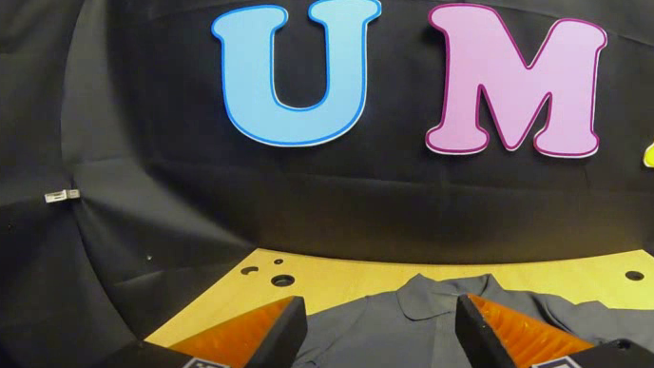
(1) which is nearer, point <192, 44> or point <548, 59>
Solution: Between point <192, 44> and point <548, 59>, the lens is nearest to point <548, 59>.
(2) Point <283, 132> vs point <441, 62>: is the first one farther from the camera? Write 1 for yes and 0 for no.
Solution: 1
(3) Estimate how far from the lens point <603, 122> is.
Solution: In camera coordinates, point <603, 122> has a depth of 37.7 cm.
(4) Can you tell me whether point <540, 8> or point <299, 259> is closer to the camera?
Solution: Of point <540, 8> and point <299, 259>, the one in front from the camera's view is point <540, 8>.
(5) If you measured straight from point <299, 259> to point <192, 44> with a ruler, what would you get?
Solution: Point <192, 44> lies at a distance from point <299, 259> of about 59.7 cm.
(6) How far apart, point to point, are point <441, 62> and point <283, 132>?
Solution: Point <283, 132> lies at a distance from point <441, 62> of about 31.8 cm.
